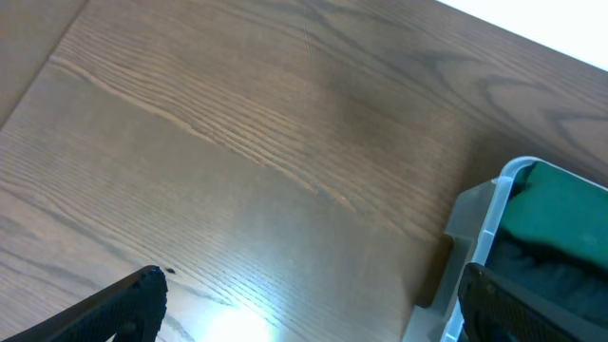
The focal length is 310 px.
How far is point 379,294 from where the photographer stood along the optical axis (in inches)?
16.15

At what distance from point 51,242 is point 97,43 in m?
0.307

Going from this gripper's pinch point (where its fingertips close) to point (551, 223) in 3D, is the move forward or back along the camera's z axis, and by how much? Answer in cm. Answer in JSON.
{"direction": "forward", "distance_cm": 18.9}

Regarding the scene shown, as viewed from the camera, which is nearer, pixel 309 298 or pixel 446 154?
pixel 309 298

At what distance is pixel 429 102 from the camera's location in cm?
45.4

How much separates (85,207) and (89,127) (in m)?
0.119

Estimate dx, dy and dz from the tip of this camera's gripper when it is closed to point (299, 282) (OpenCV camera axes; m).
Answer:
(-0.007, 0.115, 0.319)

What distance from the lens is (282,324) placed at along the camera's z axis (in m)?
0.406

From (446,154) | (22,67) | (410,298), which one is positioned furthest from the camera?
(22,67)

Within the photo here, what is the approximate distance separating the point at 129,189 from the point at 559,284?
0.513 meters

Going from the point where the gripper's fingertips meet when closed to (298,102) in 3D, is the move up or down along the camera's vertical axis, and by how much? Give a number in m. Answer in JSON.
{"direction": "up", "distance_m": 0.137}

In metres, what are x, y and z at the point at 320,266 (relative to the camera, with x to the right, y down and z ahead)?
(0.020, 0.128, 0.417)

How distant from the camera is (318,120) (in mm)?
452

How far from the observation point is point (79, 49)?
1.565 feet

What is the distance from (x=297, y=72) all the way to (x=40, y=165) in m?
0.403

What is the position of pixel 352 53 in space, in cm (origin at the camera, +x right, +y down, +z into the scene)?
(7.2, -18.0, 46.8)

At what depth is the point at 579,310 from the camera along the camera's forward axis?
0.882 feet

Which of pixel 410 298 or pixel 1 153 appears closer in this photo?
pixel 410 298

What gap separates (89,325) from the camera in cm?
6.7

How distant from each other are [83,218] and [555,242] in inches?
22.35

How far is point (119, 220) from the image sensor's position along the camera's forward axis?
1.416 ft

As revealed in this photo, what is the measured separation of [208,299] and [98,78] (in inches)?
14.61

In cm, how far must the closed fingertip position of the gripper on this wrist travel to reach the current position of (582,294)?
31.5

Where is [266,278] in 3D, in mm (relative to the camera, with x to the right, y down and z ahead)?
(-53, 144, 416)

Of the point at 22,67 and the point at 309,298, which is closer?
the point at 309,298

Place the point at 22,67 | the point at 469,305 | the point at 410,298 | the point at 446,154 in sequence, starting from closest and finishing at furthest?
the point at 469,305 → the point at 410,298 → the point at 446,154 → the point at 22,67

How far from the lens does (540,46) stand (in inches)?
18.36
